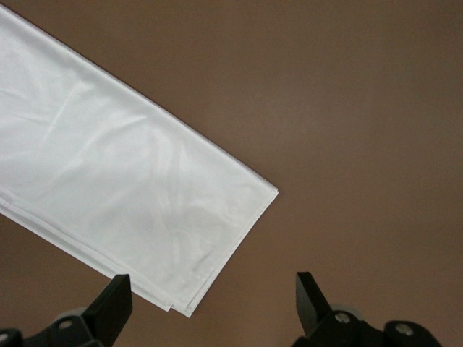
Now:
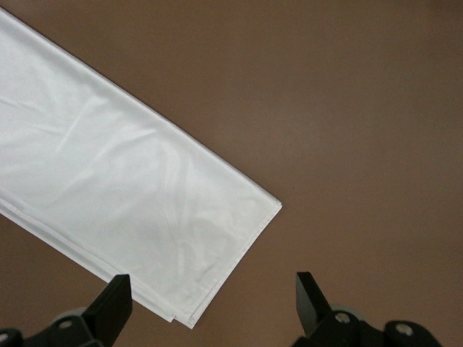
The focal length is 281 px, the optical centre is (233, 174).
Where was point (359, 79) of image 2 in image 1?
[358, 58]
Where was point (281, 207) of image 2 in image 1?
[277, 193]
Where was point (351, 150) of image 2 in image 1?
[350, 133]
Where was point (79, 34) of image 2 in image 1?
[60, 14]
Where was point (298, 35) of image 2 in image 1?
[293, 11]
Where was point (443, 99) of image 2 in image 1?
[446, 78]
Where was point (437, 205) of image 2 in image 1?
[437, 188]
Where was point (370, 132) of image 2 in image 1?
[369, 114]
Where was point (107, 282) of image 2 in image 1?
[101, 273]
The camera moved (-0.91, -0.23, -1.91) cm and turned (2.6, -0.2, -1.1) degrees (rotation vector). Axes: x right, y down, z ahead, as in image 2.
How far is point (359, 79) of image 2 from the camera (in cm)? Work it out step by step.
In image 1: (358, 58)
Lens distortion: small
Corrected for the turn = (358, 58) rotated by (-2.6, 0.2, 1.1) degrees = (359, 75)
Shift in y = 75 - 79 = -4 px, too small to triangulate
Depth by eye ~ 58.5 cm
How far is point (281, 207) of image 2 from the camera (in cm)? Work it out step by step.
In image 1: (277, 193)
Lens distortion: small
Corrected for the turn = (277, 193) rotated by (-2.6, 0.2, 1.1) degrees = (278, 207)
Shift in x = 278 - 281 = -3 px, too small to triangulate
Depth by eye ~ 59.2 cm
